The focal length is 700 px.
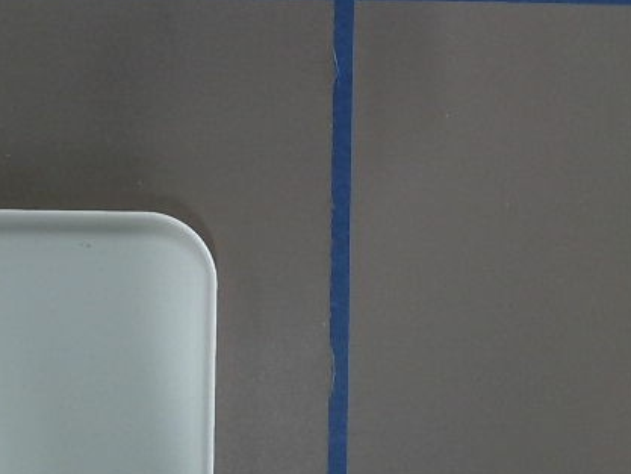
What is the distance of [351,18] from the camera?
345 millimetres

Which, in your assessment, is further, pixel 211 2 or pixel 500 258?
pixel 500 258

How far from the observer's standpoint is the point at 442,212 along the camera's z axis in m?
0.360

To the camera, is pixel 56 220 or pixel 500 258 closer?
pixel 56 220

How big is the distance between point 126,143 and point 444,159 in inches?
6.31

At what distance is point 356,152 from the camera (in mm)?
353

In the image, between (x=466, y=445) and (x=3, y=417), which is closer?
(x=3, y=417)

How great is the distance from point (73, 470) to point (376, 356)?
6.43 inches

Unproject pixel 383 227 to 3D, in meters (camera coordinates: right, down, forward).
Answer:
(0.035, -0.005, 0.358)

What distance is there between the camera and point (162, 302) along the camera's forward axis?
13.66 inches

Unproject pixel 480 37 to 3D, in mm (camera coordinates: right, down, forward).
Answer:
(83, -101, 353)

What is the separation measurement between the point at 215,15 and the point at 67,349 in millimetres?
181

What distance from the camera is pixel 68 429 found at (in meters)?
0.349

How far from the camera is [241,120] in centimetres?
34.5

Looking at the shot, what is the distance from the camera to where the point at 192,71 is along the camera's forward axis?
340mm

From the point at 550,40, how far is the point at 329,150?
126mm

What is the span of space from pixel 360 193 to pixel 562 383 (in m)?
0.146

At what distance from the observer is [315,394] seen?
0.363 meters

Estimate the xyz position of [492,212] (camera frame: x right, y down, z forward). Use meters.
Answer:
(0.091, -0.013, 0.363)

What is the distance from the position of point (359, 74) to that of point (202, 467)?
0.701ft

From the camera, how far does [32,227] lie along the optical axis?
337 mm
